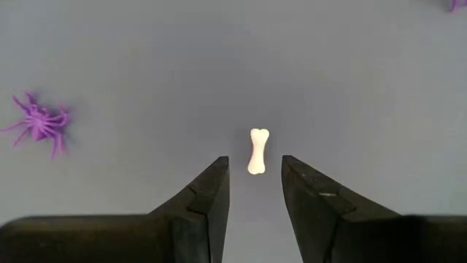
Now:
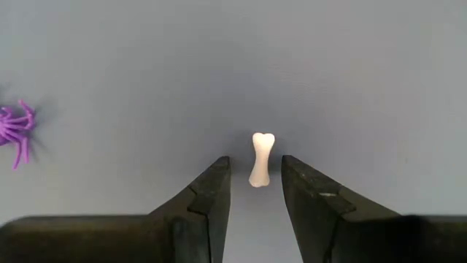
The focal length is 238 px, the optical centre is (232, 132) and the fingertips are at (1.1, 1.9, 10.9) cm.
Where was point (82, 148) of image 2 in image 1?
[106, 143]
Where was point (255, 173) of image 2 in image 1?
[253, 162]
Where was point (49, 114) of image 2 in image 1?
[80, 113]
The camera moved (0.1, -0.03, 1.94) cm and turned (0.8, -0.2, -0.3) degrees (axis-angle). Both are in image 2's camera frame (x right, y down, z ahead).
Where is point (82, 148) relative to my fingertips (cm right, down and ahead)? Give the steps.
Match in image 1: (106, 143)
Lens distortion: small
Without the rotation = (106, 143) rotated by (-0.8, 0.2, 0.3) degrees = (107, 146)
Parallax in x = 107 - 82 = 25 px
Pixels from centre = 107 - 232 = -125 px
Depth = (focal length * move right - pixels from centre * move ahead) / parallax = (238 * 0.1 - (-125) * 1.94) / 25 = (23.8 - (-242.5)) / 25 = 266.3 / 25 = 10.7 cm
Right of the camera = (x - centre x) * depth / focal length = (82 - 232) * 10.7 / 238 = -6.7 cm
Down from the camera = (y - centre y) * depth / focal length = (148 - 132) * 10.7 / 238 = 0.7 cm
Offset = (right, down, depth) - fingertips = (-6.7, 0.7, 10.7) - (1.1, 1.9, 10.9) = (-7.8, -1.2, -0.2) cm
Would closing now pinch that exact spot? no
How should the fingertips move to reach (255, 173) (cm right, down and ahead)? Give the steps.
Match in image 1: (253, 162)
Lens distortion: small
Without the rotation = (253, 162) rotated by (-0.8, 0.2, 0.3) degrees = (254, 166)
Parallax in y = 166 - 173 = -7 px, too small to triangulate
Depth: about 10.8 cm
Right of the camera = (x - centre x) * depth / focal length = (255 - 232) * 10.8 / 238 = 1.0 cm
Down from the camera = (y - centre y) * depth / focal length = (173 - 132) * 10.8 / 238 = 1.9 cm
Offset = (right, down, depth) - fingertips = (1.0, 1.9, 10.8) - (1.1, 1.9, 10.9) = (-0.1, 0.0, -0.1) cm
Would closing now pinch that exact spot? yes
